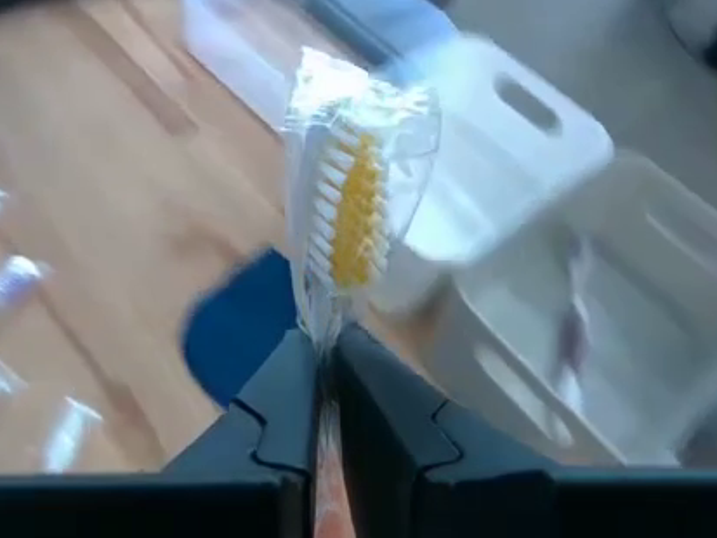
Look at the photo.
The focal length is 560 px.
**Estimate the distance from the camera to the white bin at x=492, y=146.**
Estimated at 47.4 cm.

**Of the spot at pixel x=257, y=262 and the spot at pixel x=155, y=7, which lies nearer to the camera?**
I'd say the spot at pixel x=257, y=262.

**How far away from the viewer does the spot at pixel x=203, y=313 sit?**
Maybe 34.1 cm.

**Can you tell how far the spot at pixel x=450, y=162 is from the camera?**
About 46.6 cm from the camera.

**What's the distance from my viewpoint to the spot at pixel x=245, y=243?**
The depth is 38.0 cm.

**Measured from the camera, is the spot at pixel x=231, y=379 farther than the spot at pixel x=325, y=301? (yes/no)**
Yes.

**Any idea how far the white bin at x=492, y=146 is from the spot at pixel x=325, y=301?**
Best guess: 40.1 cm.

